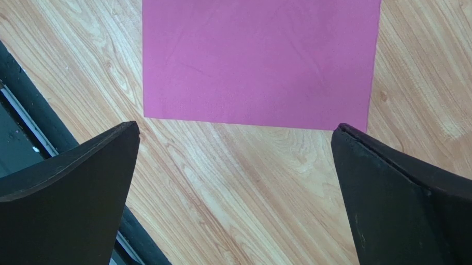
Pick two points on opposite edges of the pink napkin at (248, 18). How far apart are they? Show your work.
Physical span ≈ 20.2 cm
Edge pixels: (143, 18), (378, 18)
Span in pixels = 378 - 143 = 235 px
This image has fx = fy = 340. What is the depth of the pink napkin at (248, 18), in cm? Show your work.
Depth = focal length · physical span / span in pixels = 340 · 20.2 / 235 = 29.2 cm
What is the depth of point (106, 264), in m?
0.116
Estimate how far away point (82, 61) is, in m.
0.309
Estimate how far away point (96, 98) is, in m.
0.314
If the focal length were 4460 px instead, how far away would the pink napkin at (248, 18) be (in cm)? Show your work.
Depth = focal length · physical span / span in pixels = 4460 · 20.2 / 235 = 383.4 cm
